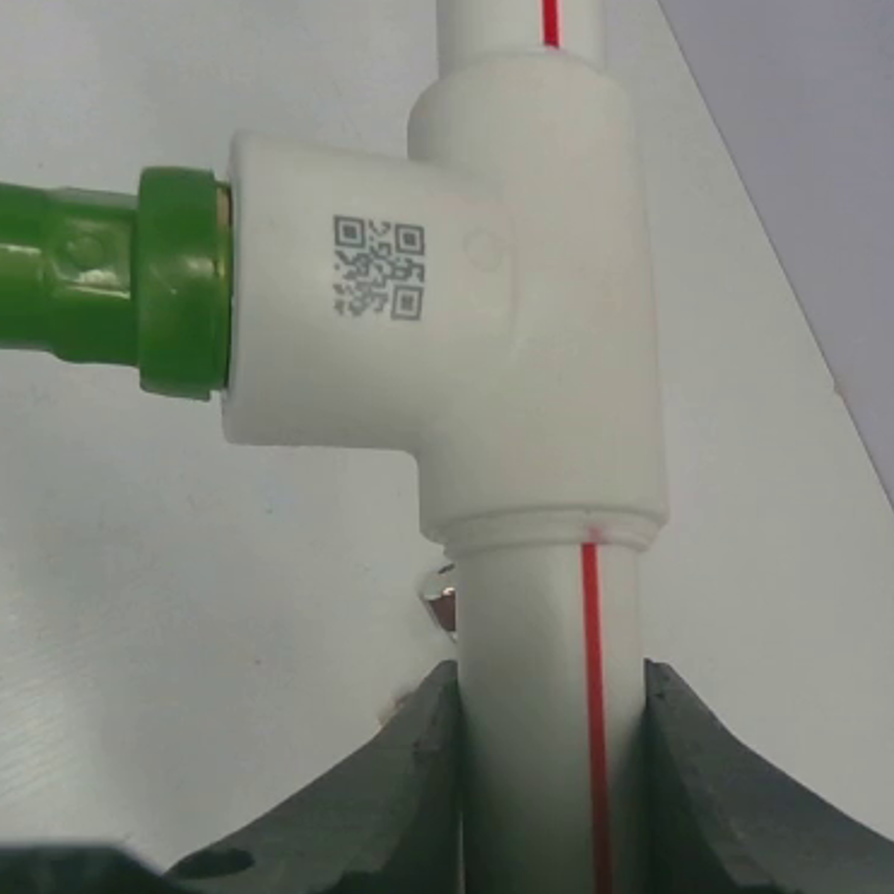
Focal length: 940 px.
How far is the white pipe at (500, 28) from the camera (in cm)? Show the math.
Real size ≈ 2.3 cm
Edge pixels: (439, 28), (603, 28)
Size in pixels = 603 − 439 = 164 px
Depth = focal length × real size / size in pixels = 940 × 2.3 / 164 = 13.2 cm
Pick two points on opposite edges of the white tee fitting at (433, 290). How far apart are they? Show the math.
Real size ≈ 6.1 cm
Edge pixels: (421, 101), (451, 550)
Size in pixels = √((451 − 421)² + (550 − 101)²) = 450 px
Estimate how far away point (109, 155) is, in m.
0.47
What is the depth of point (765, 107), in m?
0.61
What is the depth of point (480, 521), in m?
0.12
